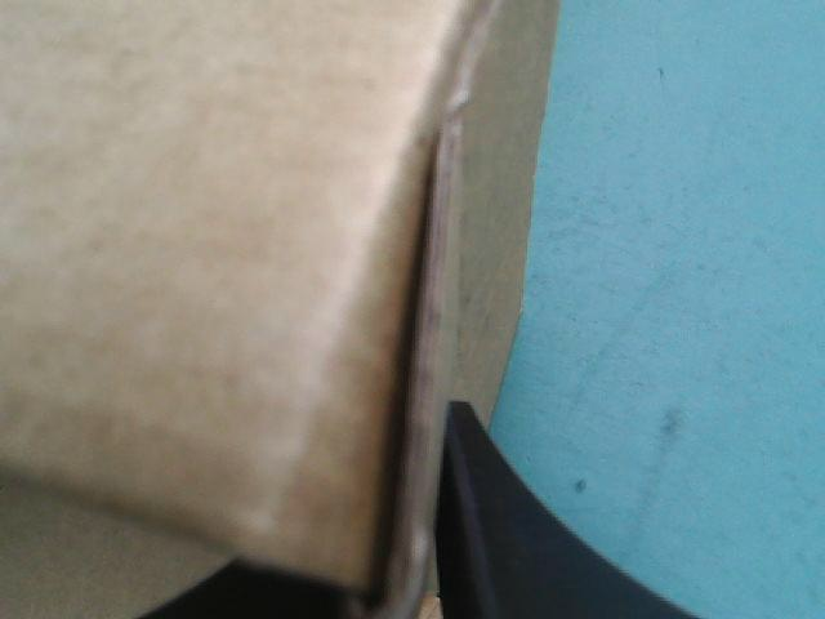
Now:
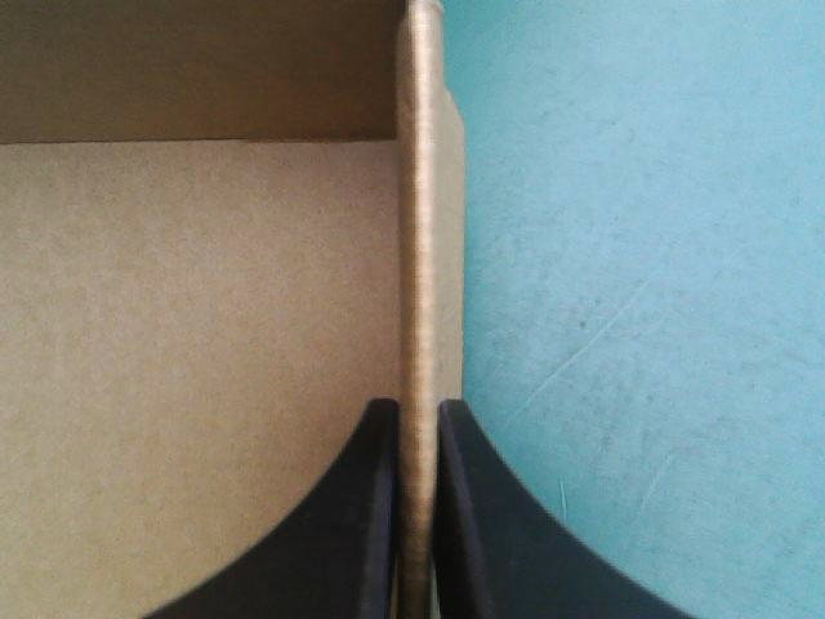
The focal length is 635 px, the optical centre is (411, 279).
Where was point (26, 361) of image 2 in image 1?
out of view
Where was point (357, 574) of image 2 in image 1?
on the gripper
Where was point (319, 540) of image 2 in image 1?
on the gripper
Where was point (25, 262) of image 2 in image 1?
out of view
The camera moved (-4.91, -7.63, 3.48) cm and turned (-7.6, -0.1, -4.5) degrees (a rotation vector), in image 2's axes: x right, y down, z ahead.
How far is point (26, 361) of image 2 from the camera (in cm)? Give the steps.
Match in image 1: out of view, so can't triangulate
Depth ≈ 22.5 cm
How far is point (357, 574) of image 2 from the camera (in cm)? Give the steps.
Match in image 1: it moves with the camera, so can't triangulate
Depth ≈ 6.6 cm
